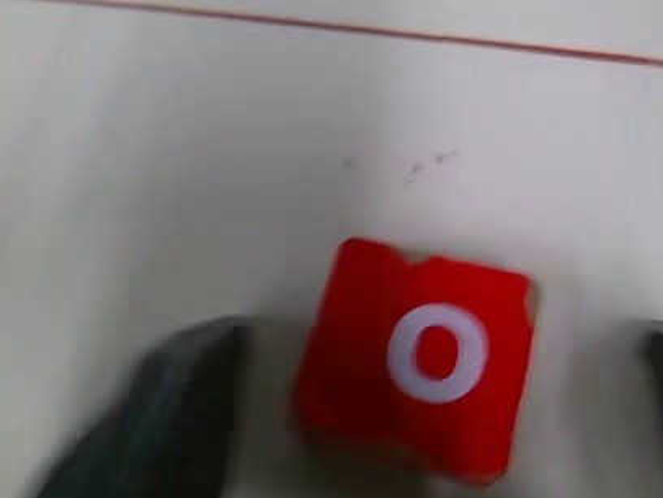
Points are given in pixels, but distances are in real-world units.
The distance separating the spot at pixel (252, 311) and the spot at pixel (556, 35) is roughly 80mm.
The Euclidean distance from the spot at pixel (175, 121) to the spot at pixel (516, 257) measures 66mm.
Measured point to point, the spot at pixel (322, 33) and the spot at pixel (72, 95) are 49mm apart.
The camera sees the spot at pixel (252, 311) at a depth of 104mm.
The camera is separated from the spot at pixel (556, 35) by 128mm.
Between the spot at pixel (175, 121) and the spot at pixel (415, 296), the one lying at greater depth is the spot at pixel (175, 121).
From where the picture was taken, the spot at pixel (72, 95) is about 123mm away.
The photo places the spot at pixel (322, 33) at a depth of 129mm.
